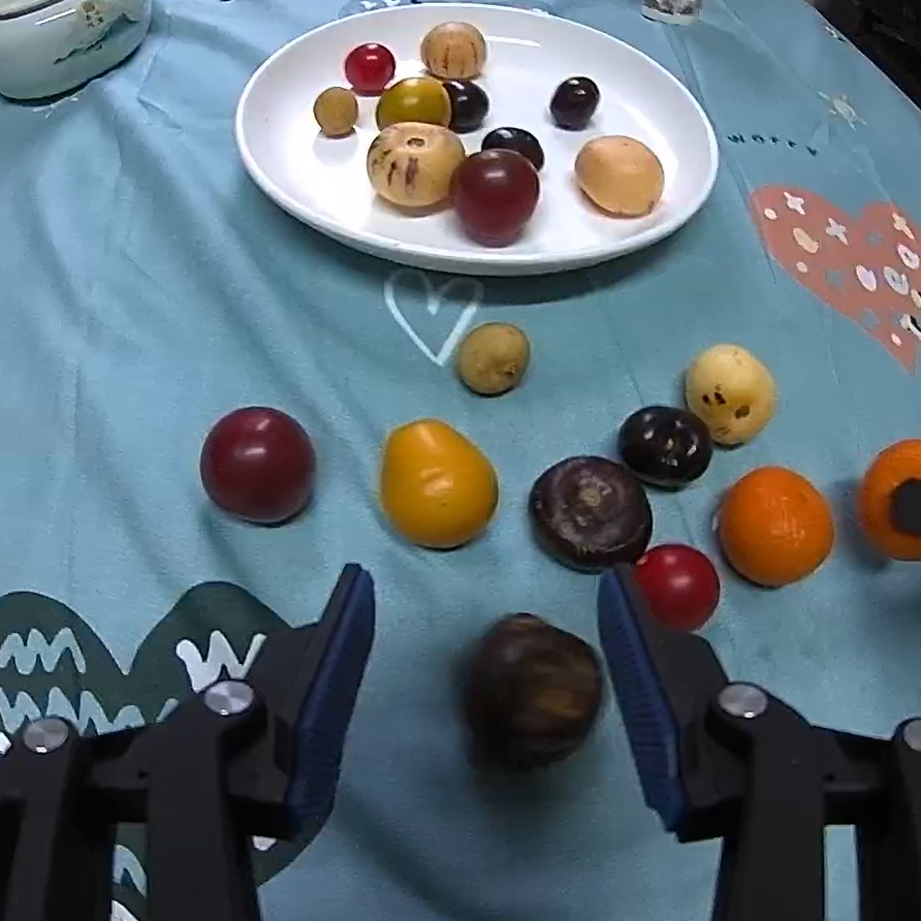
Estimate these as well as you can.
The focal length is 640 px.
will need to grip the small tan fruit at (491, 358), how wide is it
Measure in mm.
29

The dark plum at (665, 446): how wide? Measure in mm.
35

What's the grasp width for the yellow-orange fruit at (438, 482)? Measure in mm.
39

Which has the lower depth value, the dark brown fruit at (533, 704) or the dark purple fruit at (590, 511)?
dark brown fruit

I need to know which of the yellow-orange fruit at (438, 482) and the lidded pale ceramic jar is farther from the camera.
lidded pale ceramic jar

